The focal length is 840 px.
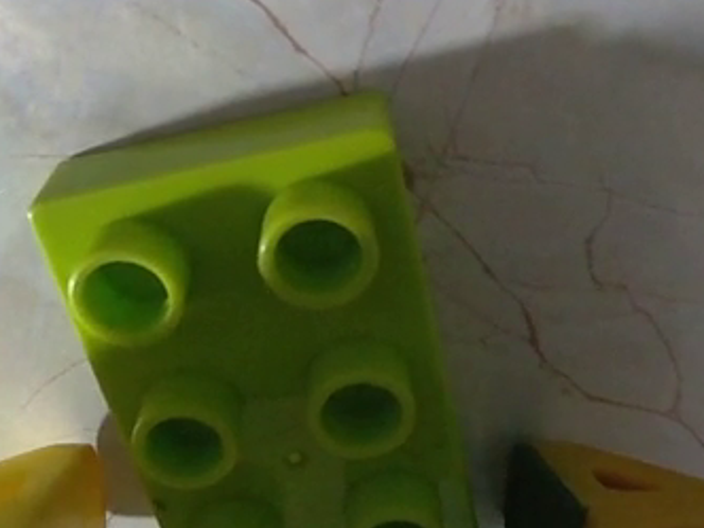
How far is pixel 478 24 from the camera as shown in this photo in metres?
0.071

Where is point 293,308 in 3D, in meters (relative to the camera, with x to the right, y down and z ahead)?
(-0.005, 0.004, 0.073)

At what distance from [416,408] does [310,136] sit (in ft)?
0.091

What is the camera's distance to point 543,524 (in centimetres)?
8.7

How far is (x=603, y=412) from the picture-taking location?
93 millimetres

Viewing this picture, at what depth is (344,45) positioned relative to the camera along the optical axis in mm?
72

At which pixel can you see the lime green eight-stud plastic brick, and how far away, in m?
[270, 384], 0.077 m

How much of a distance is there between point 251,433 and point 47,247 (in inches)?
1.01

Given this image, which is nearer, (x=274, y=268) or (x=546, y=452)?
(x=274, y=268)

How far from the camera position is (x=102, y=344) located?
7.3cm

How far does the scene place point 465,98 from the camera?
0.075 meters

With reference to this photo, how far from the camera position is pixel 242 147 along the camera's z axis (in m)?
0.069

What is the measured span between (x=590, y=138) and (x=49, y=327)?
5.7 centimetres

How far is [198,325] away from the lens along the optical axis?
0.240 feet

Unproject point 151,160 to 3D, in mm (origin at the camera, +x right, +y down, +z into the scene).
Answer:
(-17, -9, 71)

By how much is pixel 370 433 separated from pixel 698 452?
0.042 metres
